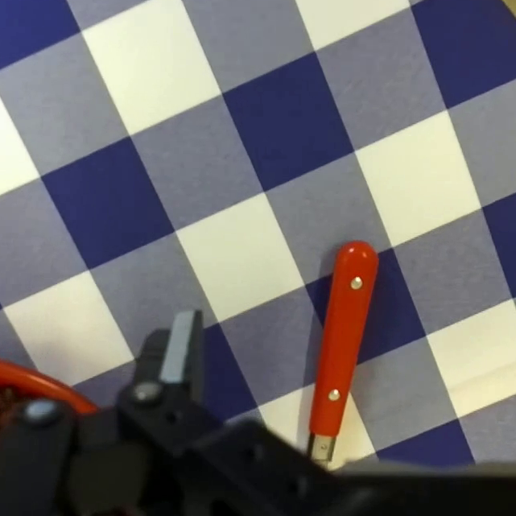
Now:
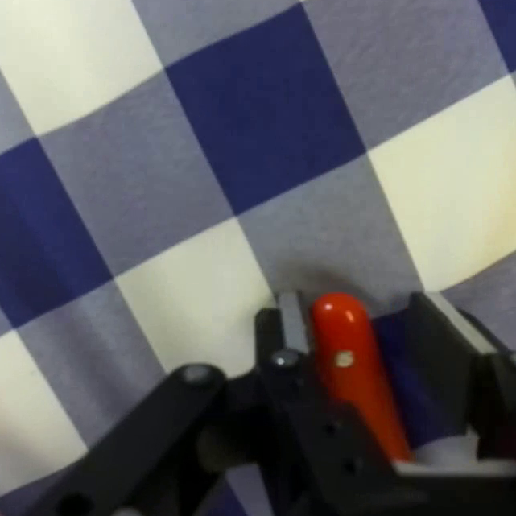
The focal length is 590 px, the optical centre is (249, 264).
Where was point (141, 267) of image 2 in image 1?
[195, 225]
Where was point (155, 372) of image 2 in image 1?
[199, 303]
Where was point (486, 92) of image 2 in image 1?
[432, 119]
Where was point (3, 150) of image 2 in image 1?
[105, 145]
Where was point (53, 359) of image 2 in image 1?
[125, 291]
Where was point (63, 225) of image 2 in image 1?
[140, 195]
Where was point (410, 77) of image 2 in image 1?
[386, 106]
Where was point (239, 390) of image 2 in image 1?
on the gripper
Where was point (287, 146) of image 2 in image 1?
[301, 148]
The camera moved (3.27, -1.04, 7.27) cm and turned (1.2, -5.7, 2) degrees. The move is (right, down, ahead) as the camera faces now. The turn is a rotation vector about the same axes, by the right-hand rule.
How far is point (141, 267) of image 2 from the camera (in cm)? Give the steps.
Match in image 1: (195, 225)
Lens distortion: small
Corrected for the turn = (195, 225) rotated by (-1.2, 5.7, -2) degrees = (253, 238)
Disparity in x = 253 - 141 = 112 px
Pixels from centre = 253 - 249 = 4 px
Depth = (focal length * move right - pixels from centre * move ahead) / disparity = (590 * 3.27 - 4 * 7.27) / 112 = (1929.3 - 29.08) / 112 = 1900.22 / 112 = 17.0 cm
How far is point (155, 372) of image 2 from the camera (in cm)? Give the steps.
Match in image 1: (199, 303)
Lens distortion: small
Corrected for the turn = (199, 303) rotated by (-1.2, 5.7, -2) degrees = (259, 316)
Disparity in x = 259 - 155 = 104 px
Pixels from centre = 259 - 249 = 10 px
Depth = (focal length * move right - pixels from centre * move ahead) / disparity = (590 * 3.27 - 10 * 7.27) / 104 = (1929.3 - 72.7) / 104 = 1856.6 / 104 = 17.9 cm
